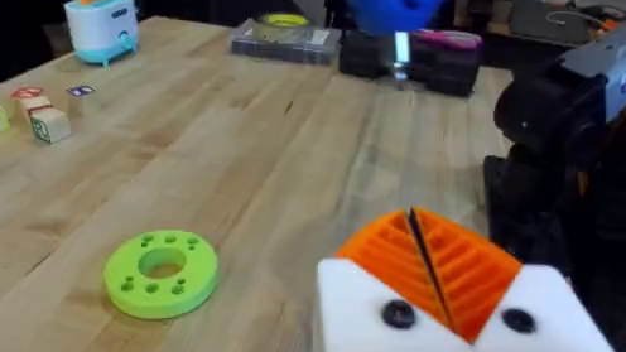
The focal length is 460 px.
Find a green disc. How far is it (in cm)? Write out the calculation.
Location: (149, 297)
Opposite edges: (105, 275), (216, 275)
Span in pixels = 216 − 105 = 111 px
Physical span ≈ 8.6 cm
Depth = focal length × physical span ÷ span in pixels = 460 × 8.6 ÷ 111 = 35.6 cm
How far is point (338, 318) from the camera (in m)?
0.114
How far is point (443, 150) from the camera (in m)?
0.606
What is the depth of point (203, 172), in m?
0.526
